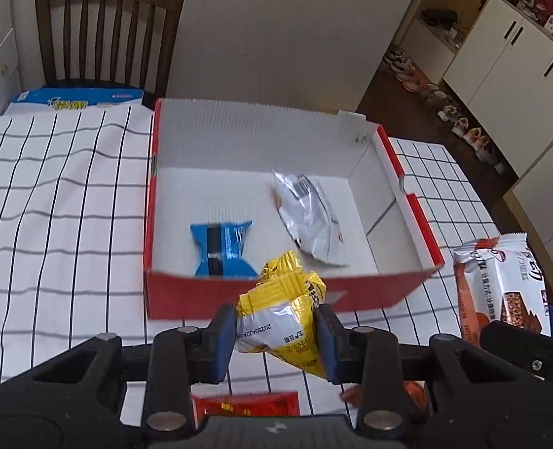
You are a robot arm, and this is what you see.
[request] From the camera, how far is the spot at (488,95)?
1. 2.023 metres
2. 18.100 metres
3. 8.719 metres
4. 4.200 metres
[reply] 1. 2.023 metres
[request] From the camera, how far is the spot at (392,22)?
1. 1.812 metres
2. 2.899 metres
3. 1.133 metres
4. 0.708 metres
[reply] 3. 1.133 metres
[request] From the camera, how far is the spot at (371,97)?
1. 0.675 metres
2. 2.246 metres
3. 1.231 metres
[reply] 2. 2.246 metres
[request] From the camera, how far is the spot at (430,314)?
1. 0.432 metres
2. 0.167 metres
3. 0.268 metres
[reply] 1. 0.432 metres
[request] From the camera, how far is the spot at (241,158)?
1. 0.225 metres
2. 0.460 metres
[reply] 2. 0.460 metres
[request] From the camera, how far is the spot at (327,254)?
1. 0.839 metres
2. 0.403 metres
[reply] 2. 0.403 metres
